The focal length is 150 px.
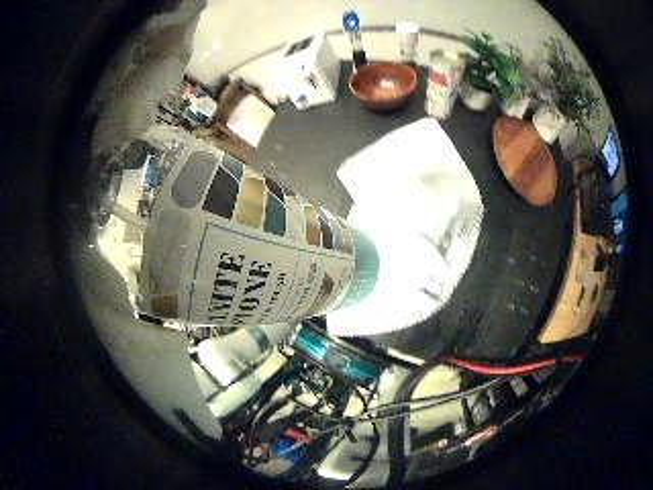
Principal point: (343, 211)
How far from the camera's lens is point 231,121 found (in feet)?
2.698

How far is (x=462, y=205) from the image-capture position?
288 mm

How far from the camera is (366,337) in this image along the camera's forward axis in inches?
16.33

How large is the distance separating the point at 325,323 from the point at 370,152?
557 millimetres

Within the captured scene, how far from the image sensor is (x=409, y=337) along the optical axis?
27.9 cm

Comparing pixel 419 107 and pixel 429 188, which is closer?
pixel 429 188

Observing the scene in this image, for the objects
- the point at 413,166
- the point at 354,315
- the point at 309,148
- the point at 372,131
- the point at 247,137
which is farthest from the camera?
the point at 247,137

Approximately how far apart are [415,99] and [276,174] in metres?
0.512

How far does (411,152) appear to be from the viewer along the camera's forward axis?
1.170ft

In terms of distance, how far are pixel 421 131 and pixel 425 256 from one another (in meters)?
0.306

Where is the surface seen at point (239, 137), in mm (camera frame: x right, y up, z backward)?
(-841, 531, -983)

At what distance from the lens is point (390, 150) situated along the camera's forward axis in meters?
0.372

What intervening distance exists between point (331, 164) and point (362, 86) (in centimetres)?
26.3

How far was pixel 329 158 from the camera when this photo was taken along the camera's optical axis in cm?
43.0

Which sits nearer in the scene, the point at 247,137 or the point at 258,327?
the point at 258,327

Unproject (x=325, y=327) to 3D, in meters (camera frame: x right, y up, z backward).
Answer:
(-0.071, -0.397, -0.414)

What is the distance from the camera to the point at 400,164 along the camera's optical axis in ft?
1.176
